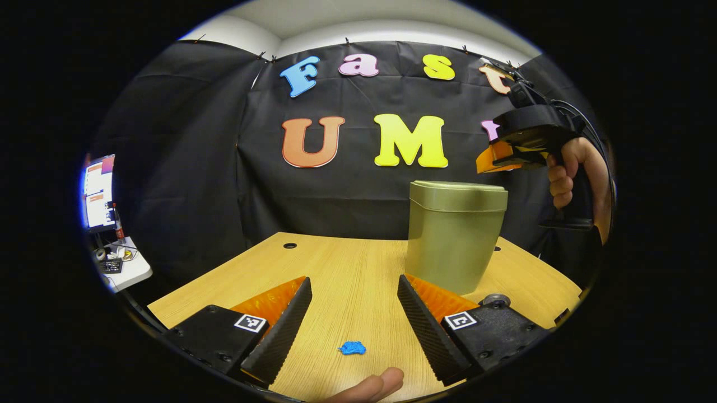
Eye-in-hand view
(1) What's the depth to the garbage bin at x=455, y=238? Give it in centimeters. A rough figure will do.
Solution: 28 centimeters
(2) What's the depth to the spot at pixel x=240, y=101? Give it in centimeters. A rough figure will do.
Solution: 69 centimeters
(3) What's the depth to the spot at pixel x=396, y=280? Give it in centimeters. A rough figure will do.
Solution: 42 centimeters
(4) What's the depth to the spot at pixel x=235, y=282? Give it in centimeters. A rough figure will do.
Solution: 35 centimeters
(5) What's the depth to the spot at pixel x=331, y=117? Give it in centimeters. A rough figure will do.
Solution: 75 centimeters
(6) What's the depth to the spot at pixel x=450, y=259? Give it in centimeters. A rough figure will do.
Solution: 29 centimeters
